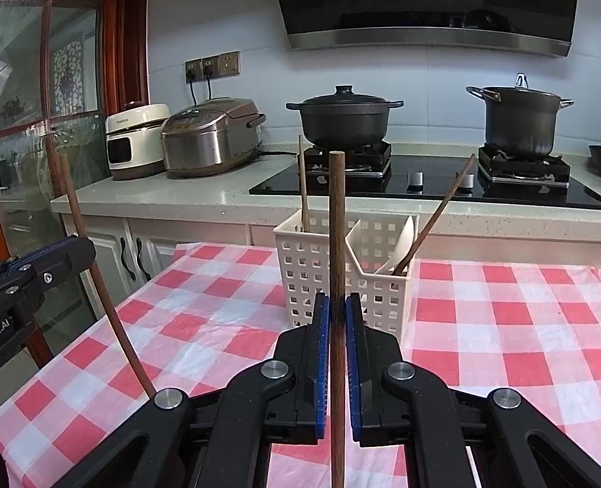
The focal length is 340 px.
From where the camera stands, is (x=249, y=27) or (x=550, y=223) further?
(x=249, y=27)

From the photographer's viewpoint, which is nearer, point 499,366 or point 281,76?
point 499,366

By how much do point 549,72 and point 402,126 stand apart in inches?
22.30

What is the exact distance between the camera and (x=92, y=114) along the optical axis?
121.5 centimetres

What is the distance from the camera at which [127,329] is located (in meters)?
0.455

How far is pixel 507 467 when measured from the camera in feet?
0.139

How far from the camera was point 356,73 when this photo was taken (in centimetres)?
102.0

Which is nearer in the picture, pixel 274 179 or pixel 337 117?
pixel 337 117

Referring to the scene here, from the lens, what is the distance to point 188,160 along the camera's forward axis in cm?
91.4

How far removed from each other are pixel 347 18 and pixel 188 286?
0.854 m

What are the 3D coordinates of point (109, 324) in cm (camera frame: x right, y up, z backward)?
(-30.6, -13.1, -46.8)

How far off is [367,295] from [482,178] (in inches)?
21.27

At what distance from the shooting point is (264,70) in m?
1.117

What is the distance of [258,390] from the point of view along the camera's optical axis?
7.0 cm

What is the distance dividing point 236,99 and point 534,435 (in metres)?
1.094

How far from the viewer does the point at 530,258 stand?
20.11 inches

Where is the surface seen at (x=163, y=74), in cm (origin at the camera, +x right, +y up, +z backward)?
(-61.6, 72.0, -125.5)

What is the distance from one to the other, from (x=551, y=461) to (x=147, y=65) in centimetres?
165.8

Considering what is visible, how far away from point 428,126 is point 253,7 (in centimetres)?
78.1

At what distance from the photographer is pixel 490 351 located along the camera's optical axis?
34.8 cm

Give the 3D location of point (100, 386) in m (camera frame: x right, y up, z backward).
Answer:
(-0.254, -0.180, -0.345)

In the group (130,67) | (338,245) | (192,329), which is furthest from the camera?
(130,67)

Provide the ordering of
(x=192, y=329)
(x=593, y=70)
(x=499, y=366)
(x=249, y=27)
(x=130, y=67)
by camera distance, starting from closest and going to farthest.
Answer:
(x=499, y=366)
(x=192, y=329)
(x=593, y=70)
(x=249, y=27)
(x=130, y=67)
